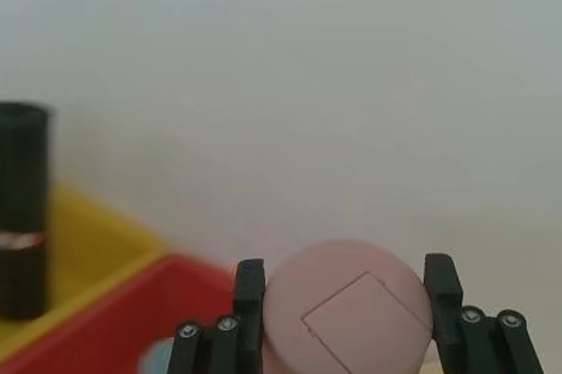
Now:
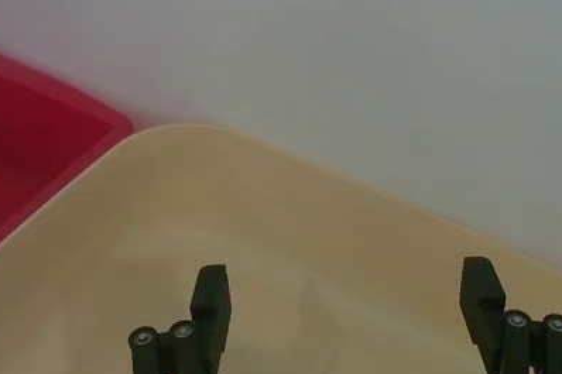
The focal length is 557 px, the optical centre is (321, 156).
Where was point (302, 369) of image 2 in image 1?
out of view
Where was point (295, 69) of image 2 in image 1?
hidden
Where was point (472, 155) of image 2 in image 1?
out of view
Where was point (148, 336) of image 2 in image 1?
on the gripper
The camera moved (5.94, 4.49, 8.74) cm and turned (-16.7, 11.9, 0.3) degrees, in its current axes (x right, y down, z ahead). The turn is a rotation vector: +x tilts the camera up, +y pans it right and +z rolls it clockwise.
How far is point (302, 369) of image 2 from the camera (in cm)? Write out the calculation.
Same point in image 1: out of view, so can't triangulate
Depth ≈ 27.6 cm
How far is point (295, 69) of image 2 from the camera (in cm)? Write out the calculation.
Same point in image 1: hidden, so can't triangulate
Depth ≈ 28.6 cm
